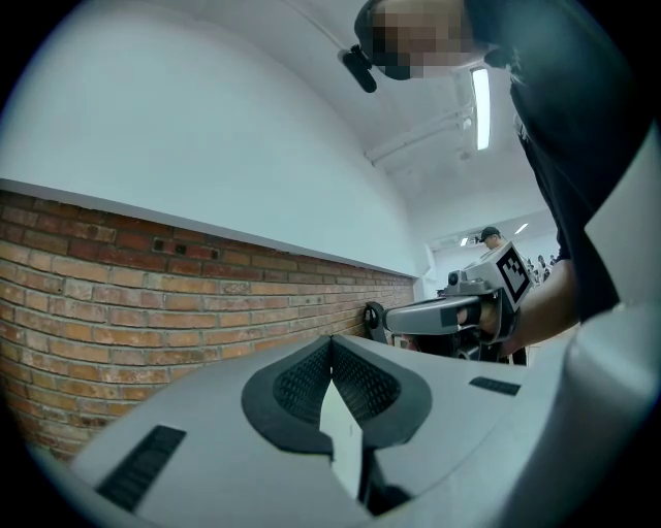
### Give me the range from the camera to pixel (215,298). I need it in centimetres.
About 46.7 cm.

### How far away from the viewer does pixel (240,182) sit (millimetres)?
About 464 mm.

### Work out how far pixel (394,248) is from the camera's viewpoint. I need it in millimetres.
About 1670 mm.

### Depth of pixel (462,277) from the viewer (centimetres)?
About 17.6 cm.

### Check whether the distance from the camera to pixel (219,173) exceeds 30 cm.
Yes.

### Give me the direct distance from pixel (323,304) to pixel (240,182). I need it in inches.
About 28.4 in.

